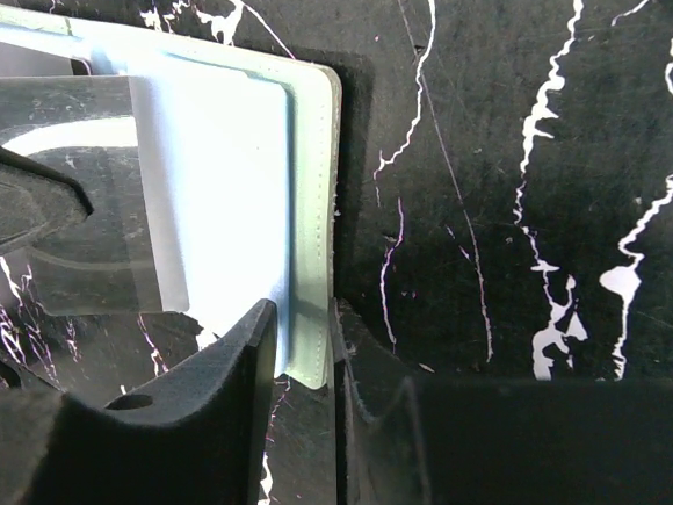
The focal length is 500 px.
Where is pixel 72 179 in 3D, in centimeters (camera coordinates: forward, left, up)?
(16.2, 8.6, 2.4)

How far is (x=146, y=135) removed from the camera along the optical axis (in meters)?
0.16

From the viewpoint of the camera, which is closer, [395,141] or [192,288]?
[395,141]

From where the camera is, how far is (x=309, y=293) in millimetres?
154

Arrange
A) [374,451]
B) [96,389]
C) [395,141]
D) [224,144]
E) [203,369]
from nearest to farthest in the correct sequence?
[374,451] → [203,369] → [395,141] → [224,144] → [96,389]

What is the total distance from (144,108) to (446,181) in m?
0.10

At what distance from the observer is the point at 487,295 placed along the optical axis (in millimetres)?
122

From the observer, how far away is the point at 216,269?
0.568 feet

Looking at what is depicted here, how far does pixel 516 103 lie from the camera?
101mm

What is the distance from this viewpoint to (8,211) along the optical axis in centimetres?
15.1

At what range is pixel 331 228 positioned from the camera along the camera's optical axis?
13.9cm

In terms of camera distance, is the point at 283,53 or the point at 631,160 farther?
the point at 283,53

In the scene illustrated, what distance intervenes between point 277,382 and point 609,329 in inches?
4.53

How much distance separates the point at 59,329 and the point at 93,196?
15.3cm

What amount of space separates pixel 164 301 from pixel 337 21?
0.393ft

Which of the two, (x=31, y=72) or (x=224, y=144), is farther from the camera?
(x=31, y=72)

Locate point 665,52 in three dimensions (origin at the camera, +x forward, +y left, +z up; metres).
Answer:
(0.085, -0.055, 0.034)

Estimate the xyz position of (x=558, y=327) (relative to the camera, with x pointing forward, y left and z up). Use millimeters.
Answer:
(116, -51, -17)

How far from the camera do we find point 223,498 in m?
0.08

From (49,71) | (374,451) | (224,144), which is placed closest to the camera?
(374,451)

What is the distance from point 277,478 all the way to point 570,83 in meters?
0.19

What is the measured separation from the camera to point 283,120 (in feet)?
0.43

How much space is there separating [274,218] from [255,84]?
0.125 ft
